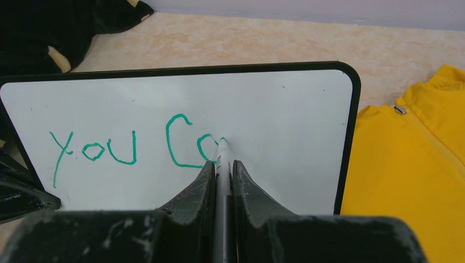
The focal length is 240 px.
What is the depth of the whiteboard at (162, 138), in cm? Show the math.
Actual size ~ 29.8 cm
Edge pixels: (17, 138), (351, 138)
Size in pixels = 351 - 17 = 334 px
Distance = focal length * actual size / size in pixels = 240 * 29.8 / 334 = 21.4 cm
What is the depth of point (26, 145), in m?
0.223
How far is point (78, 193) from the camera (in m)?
0.242
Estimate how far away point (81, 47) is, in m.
0.474
